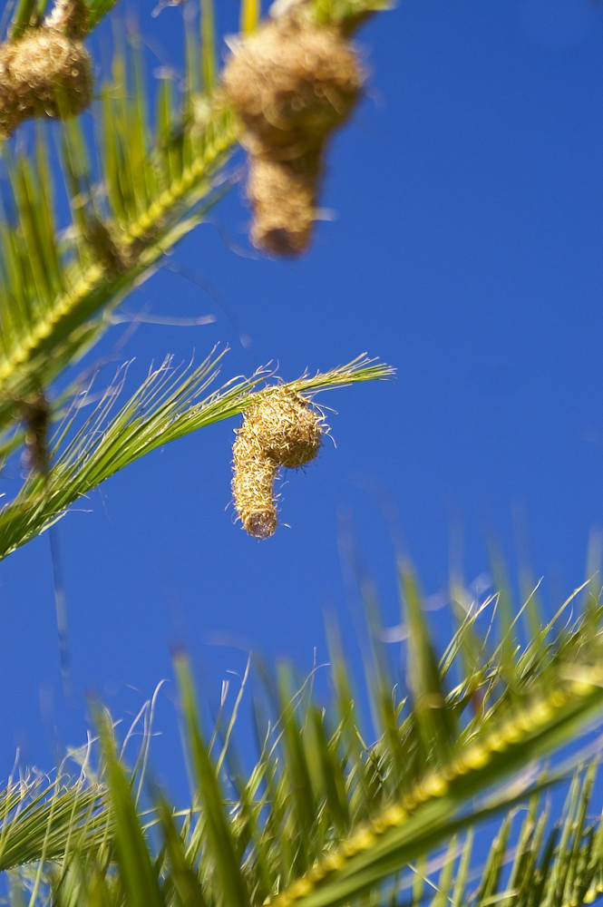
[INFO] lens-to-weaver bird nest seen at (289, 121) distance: 5 feet
